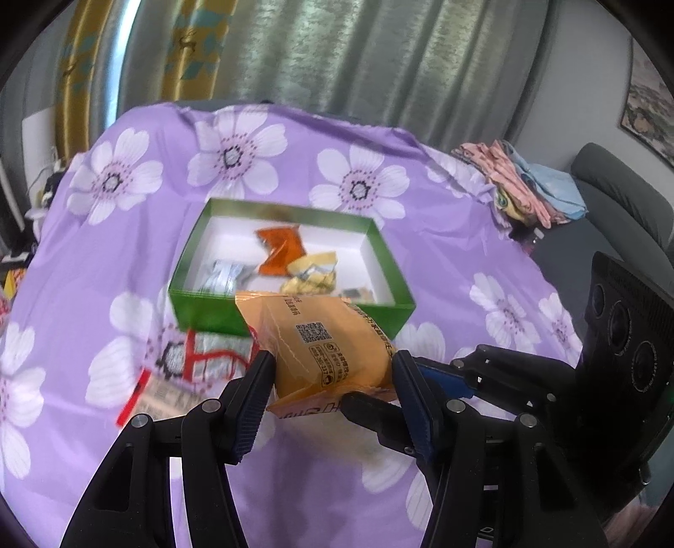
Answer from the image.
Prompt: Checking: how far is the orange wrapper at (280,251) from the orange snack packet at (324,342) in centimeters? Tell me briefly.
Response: They're about 25.2cm apart.

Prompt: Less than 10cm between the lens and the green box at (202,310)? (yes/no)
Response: no

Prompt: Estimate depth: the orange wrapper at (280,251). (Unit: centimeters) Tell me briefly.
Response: That's 34.6cm.

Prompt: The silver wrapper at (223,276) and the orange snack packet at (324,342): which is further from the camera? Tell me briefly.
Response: The silver wrapper sits farther back.

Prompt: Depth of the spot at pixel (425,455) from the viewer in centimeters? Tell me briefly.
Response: It's about 6.8cm away.

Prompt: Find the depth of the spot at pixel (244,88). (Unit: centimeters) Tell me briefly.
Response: The depth is 67.0cm.

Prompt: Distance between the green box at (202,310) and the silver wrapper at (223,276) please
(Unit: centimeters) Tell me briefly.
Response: Estimated: 5.6cm.

